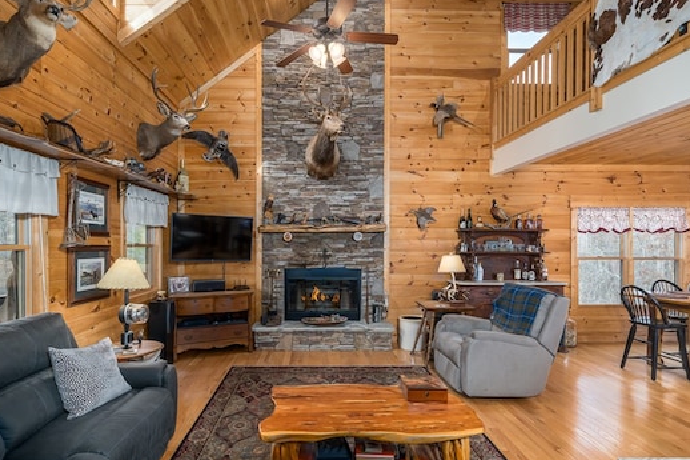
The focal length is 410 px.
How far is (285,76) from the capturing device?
6.12m

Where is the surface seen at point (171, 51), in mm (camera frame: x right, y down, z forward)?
(-2014, -2058, 4738)

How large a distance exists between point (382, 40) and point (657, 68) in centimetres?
219

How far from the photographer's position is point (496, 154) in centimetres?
623

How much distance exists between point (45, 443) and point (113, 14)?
377 centimetres

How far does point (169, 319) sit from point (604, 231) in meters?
6.18

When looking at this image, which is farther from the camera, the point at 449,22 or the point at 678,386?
the point at 449,22

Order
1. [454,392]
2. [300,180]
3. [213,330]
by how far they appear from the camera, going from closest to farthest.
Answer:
[454,392], [213,330], [300,180]

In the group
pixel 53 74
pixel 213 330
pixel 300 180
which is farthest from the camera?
pixel 300 180

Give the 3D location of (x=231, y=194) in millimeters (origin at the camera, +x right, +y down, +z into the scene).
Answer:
(-1681, -524, 6003)

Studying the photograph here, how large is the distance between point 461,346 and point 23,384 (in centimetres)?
334

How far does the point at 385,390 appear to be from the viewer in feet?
9.11

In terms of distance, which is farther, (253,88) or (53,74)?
(253,88)

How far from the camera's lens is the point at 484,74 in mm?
6464

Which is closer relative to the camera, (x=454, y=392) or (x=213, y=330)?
(x=454, y=392)

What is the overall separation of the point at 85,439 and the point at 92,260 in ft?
6.59

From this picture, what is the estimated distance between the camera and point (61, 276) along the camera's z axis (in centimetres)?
310

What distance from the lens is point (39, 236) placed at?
9.39 ft

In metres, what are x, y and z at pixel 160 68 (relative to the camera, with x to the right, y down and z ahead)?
(-2.19, -1.90, 4.84)

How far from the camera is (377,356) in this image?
5255 millimetres

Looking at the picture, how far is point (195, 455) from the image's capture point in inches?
103

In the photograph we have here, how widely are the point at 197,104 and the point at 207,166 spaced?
2.93 feet

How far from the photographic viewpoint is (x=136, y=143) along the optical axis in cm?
447
